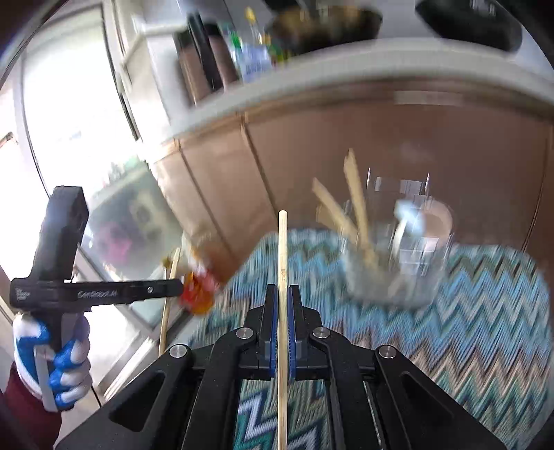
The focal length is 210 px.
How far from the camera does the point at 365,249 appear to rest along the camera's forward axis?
24.4 centimetres

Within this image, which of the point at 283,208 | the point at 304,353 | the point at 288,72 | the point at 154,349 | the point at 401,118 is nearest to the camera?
the point at 304,353

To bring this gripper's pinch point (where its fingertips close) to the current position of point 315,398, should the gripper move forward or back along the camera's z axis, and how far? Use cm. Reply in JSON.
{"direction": "forward", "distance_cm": 7.6}

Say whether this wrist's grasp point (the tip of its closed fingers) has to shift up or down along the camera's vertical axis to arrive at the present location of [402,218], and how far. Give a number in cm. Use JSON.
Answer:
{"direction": "up", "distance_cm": 5.5}

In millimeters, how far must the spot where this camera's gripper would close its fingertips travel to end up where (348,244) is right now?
157

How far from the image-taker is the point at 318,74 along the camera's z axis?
249 millimetres

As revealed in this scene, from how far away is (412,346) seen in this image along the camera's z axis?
21.3 centimetres

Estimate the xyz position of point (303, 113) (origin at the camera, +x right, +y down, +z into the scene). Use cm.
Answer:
(3.5, -20.3, 31.2)

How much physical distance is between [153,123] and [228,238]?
0.47 meters

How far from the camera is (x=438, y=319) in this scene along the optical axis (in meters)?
0.22

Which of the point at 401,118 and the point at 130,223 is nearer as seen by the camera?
the point at 401,118

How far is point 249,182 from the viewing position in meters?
0.48

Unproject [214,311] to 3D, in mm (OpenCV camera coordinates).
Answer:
(-124, 139, 359)

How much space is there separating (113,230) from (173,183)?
0.47 metres

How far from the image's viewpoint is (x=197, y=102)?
44.2cm

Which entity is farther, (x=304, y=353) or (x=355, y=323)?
(x=355, y=323)

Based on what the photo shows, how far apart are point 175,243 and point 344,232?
1062 mm

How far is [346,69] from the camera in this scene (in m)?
0.23

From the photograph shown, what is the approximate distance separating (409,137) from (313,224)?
280 mm

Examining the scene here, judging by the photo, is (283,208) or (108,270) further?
(108,270)

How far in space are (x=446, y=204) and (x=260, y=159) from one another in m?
0.37

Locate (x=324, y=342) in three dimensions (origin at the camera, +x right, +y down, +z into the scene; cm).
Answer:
(1.6, 4.0, 7.2)

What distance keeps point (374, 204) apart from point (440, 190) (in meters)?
0.13

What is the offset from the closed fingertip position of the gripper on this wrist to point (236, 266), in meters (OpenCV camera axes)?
(-0.178, 0.084, 0.687)

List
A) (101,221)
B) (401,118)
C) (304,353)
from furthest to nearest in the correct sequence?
(101,221), (401,118), (304,353)

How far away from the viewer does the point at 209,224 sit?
2.331ft

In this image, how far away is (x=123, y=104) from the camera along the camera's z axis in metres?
0.65
